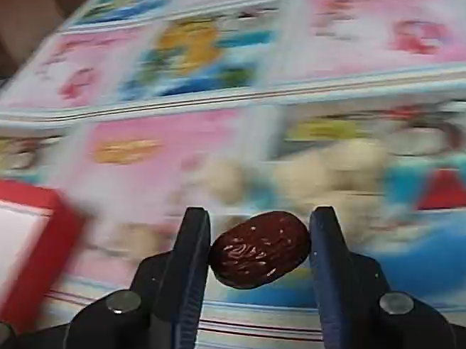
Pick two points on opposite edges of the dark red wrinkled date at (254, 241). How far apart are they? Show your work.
True size ≈ 1.8 cm
Edges: (244, 220), (274, 279)
Size in the image = √((274 - 244)² + (279 - 220)²) = 66 px
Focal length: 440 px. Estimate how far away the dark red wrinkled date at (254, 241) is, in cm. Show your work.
Depth = focal length × true size / size in the image = 440 × 1.8 / 66 = 12.0 cm
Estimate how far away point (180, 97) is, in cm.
30.2
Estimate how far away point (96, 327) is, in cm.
6.8
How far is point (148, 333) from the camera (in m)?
0.072
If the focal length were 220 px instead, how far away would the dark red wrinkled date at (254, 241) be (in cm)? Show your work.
Depth = focal length × true size / size in the image = 220 × 1.8 / 66 = 6.0 cm
